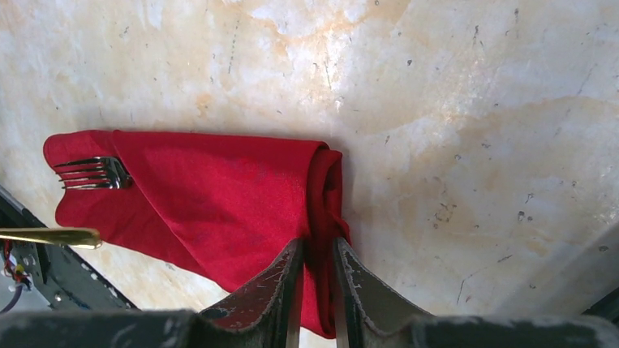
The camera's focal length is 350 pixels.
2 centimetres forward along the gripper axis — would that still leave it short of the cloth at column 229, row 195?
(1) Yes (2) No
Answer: (1) Yes
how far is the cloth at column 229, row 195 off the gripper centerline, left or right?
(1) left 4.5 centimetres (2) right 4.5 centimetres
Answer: (1) left 4.5 centimetres
